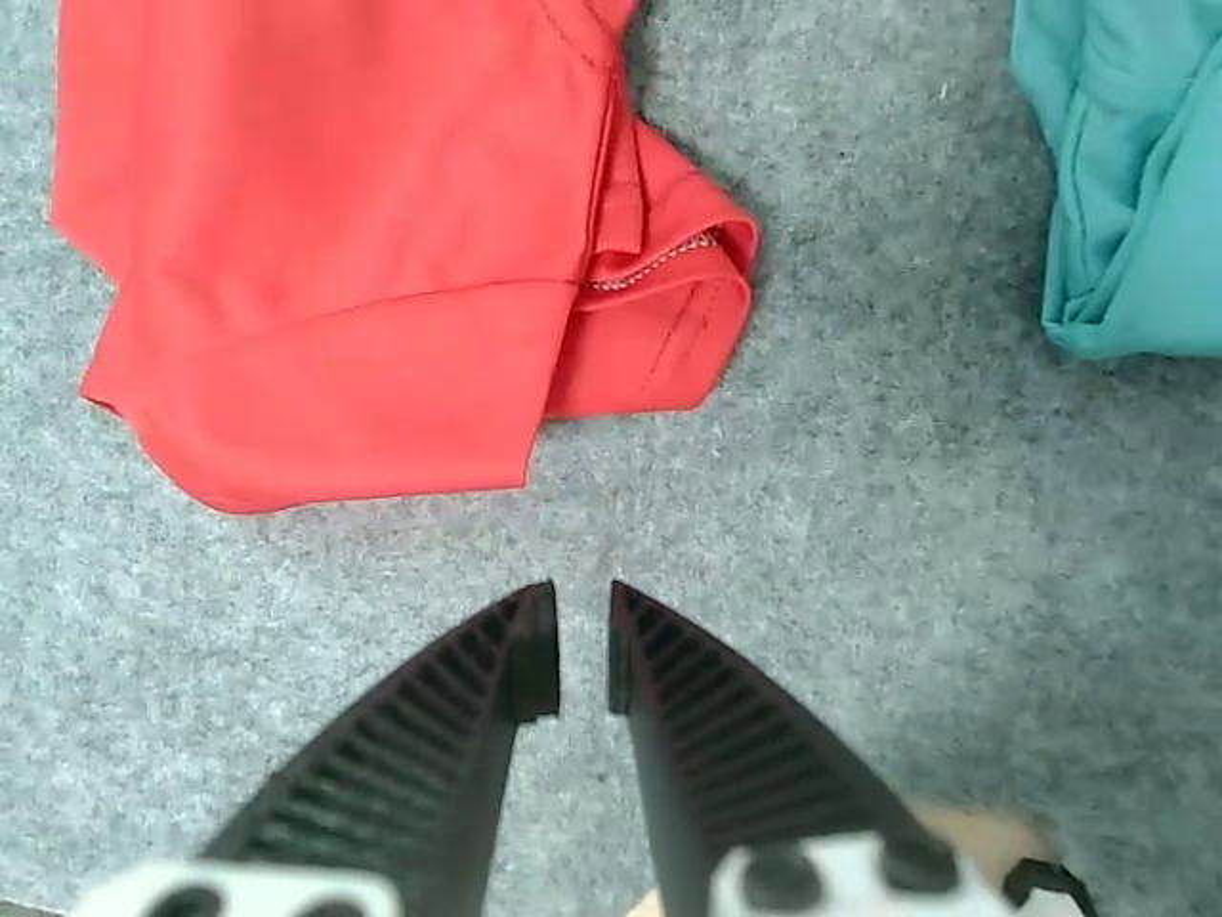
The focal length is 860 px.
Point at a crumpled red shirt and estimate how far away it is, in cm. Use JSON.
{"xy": [365, 251], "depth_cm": 23.0}
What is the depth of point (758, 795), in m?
0.087
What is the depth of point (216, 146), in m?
0.210
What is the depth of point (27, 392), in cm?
27.3
